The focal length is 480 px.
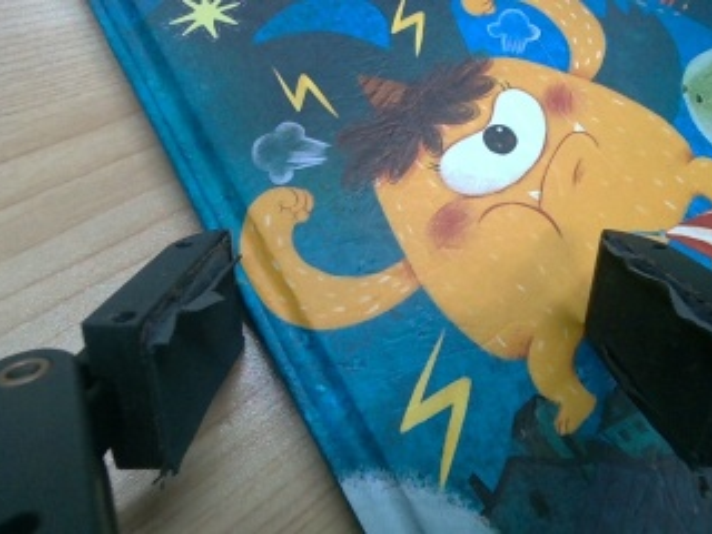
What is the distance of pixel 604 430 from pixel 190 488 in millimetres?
79

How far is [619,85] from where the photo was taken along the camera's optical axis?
127 millimetres

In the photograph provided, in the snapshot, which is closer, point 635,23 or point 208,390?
point 208,390

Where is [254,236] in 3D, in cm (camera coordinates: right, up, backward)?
(-2.0, 0.6, -9.9)

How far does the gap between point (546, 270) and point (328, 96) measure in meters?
0.07

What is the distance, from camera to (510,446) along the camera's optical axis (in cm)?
8.6

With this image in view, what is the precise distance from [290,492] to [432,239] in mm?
57

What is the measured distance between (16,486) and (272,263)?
54 mm

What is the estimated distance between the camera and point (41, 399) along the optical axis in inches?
2.30

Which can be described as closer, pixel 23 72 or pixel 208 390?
pixel 208 390

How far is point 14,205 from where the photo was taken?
0.11 m

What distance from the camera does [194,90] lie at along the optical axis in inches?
4.83

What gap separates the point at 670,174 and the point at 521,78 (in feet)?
0.15

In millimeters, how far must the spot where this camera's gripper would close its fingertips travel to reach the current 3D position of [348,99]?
47

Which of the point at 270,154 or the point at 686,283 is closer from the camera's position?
the point at 686,283

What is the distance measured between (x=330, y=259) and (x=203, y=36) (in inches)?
2.97

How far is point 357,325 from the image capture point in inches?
3.59

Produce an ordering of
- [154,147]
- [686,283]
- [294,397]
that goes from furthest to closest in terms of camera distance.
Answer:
[154,147] > [294,397] > [686,283]

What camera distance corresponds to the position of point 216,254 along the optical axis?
8.6 centimetres

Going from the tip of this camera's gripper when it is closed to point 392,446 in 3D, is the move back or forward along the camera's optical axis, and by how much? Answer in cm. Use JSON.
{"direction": "back", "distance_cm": 2.6}

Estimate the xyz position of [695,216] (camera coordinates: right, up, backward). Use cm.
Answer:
(8.1, 1.2, -11.0)

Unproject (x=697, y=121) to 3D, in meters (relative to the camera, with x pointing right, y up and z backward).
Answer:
(0.093, 0.040, -0.125)

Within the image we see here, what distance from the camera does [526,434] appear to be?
0.09 m

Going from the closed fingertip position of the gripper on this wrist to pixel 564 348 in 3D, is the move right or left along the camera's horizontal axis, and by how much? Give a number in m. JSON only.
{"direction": "right", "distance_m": 0.025}

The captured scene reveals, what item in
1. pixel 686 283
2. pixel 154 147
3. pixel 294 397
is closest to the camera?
pixel 686 283

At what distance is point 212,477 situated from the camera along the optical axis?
0.304 ft

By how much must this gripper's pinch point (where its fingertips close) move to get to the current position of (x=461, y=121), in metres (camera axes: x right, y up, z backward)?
(0.009, 0.037, -0.004)
